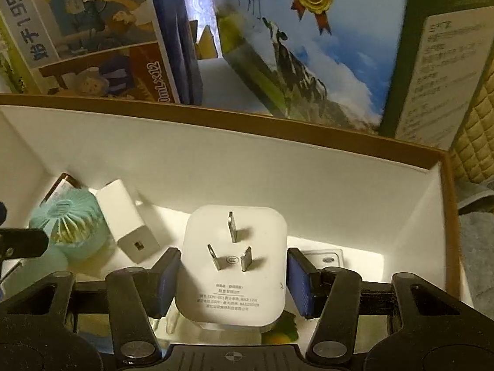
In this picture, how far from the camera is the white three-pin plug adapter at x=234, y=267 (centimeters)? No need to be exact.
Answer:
13
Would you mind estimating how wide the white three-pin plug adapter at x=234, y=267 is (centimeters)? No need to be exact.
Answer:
4
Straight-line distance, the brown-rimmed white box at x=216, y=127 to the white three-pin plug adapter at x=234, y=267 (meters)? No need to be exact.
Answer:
0.08
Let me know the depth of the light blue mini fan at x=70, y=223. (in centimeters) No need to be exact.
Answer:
23
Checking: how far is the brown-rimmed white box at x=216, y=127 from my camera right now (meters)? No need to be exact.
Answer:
0.17
